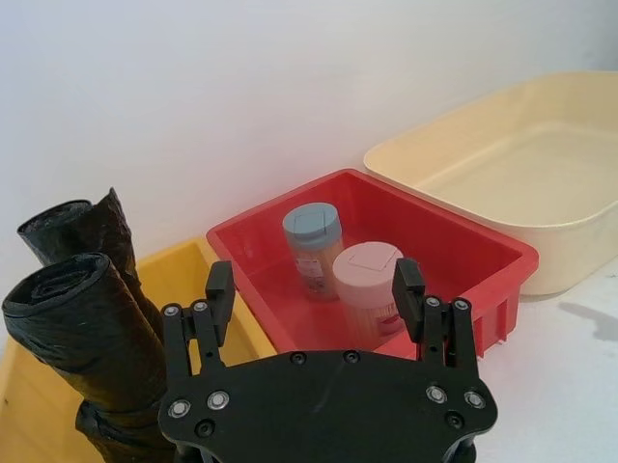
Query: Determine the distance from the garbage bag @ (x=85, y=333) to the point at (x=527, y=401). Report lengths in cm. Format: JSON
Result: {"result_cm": 27.9}
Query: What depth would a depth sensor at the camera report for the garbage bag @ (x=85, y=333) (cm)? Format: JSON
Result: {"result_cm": 17.3}
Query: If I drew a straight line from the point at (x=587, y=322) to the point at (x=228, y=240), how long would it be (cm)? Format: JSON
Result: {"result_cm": 34.3}
